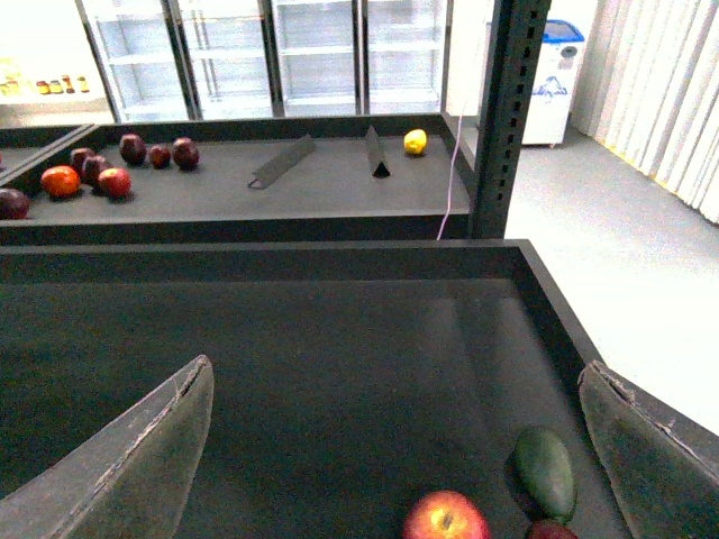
<question>State the distance between the gripper fingertips and the dark green fruit at <545, 472>. Report lengths in millimeters. Reply in plain English.</question>
<answer>Measured at the fingertips, my distance to the dark green fruit at <545, 472> is 441 mm.</answer>
